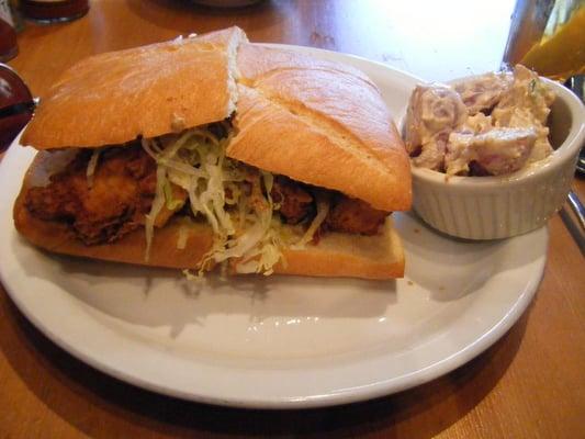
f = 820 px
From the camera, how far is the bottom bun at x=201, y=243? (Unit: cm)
38.0
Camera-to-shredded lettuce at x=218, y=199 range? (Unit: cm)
37.4
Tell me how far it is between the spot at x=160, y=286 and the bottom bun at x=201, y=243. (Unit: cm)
2.8
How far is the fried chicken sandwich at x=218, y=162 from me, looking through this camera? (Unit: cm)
37.4
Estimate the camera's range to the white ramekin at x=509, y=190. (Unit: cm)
36.2
